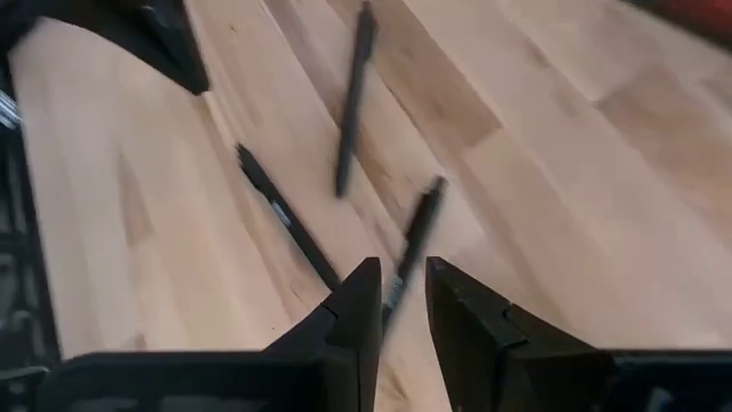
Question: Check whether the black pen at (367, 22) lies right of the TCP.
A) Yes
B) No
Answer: B

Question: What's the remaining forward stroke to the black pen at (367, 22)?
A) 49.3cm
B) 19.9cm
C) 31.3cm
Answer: B

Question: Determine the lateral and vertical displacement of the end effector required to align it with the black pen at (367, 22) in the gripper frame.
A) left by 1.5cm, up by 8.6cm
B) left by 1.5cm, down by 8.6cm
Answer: A

